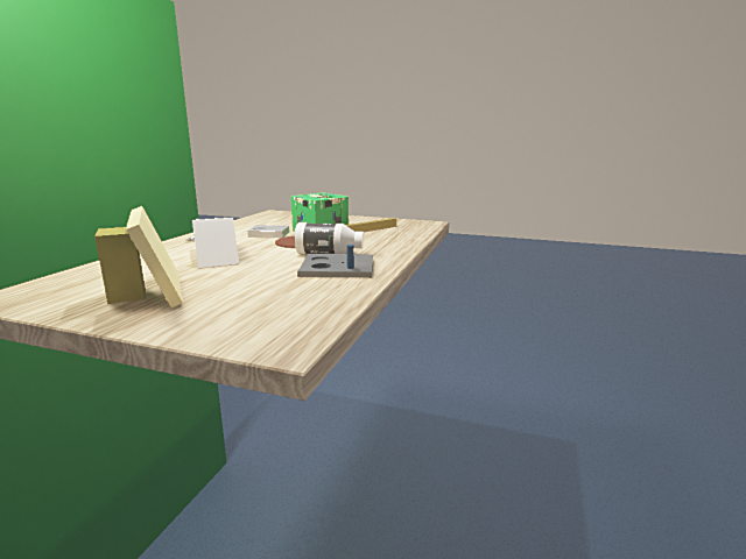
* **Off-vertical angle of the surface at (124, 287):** 0°
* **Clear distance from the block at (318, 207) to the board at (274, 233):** 1.1 cm
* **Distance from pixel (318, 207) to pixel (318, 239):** 16.6 cm
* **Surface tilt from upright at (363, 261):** 90°
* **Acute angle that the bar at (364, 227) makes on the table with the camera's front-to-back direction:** 51°
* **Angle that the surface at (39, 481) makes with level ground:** 90°
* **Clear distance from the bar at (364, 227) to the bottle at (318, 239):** 11.8 cm
